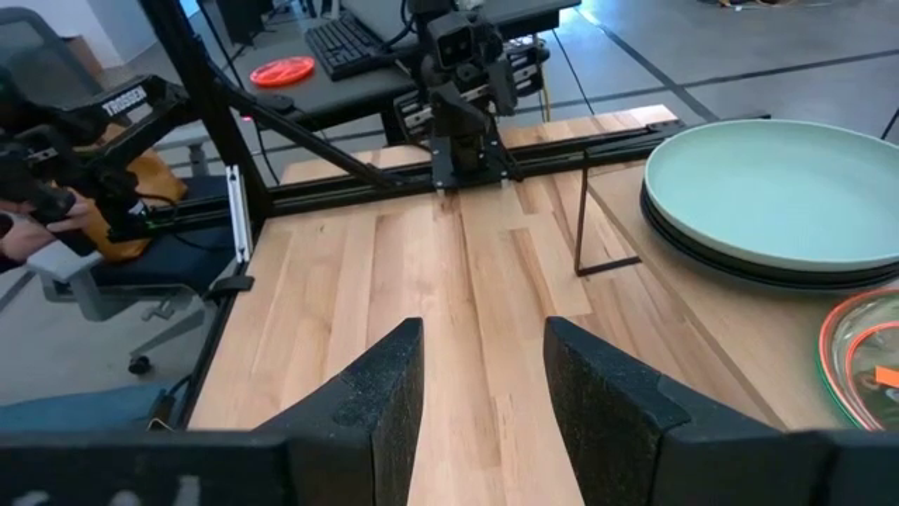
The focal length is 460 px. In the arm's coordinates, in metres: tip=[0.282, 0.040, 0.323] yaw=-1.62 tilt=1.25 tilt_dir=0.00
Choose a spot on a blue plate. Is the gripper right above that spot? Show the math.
Blue plate: at (776, 189)
Spot straight below the gripper: below the picture
Error right in the picture ≈ 0.253 m
Error up in the picture ≈ 0.265 m
Picture right, in the arm's axes = (cos(yaw), sin(yaw)) = (cos(-1.62), sin(-1.62)) = (-0.049, -0.999)
Picture up, in the arm's axes = (-sin(yaw), cos(yaw)) = (0.999, -0.049)
Move = error right * picture right + error up * picture up = 0.253 * (-0.049, -0.999) + 0.265 * (0.999, -0.049) = (0.252, -0.266) m
New position = tip + move = (0.282, 0.040) + (0.252, -0.266) = (0.534, -0.226) m
Distance to move = sqrt(0.252^2 + (-0.266)^2) = 0.366 m
Lined up (within 0.02 m)? 0.366 >= 0.02, so no
